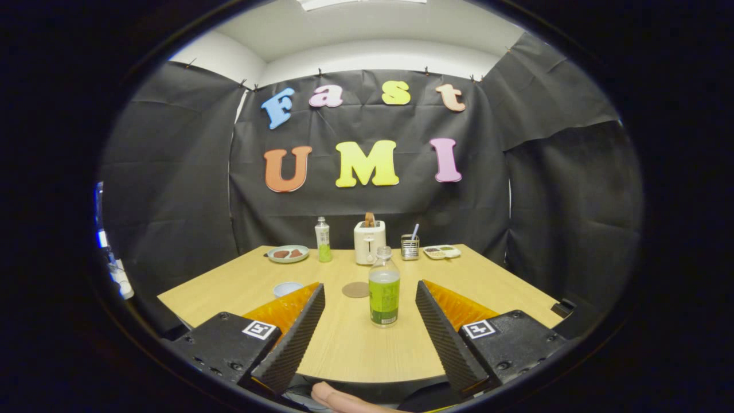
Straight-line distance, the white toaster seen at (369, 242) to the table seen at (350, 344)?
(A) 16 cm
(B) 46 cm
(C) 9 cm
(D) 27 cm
B
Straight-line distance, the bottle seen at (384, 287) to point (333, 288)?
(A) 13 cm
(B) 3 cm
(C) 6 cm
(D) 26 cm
D
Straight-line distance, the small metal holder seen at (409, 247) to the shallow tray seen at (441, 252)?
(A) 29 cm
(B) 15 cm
B
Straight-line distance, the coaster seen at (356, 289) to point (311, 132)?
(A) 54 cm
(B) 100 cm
B
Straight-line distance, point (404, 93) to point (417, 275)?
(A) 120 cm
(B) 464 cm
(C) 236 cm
A
